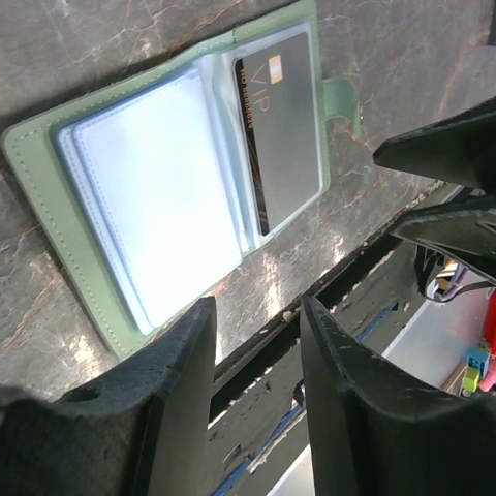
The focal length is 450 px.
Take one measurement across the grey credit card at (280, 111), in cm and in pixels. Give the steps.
Physical size ≈ 8.4 cm
Edges: (270, 46), (296, 210)
Size in pixels = sqrt((296 - 270)^2 + (210 - 46)^2) = 166 px
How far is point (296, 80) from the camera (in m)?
0.213
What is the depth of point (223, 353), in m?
0.248
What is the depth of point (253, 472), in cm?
30.5
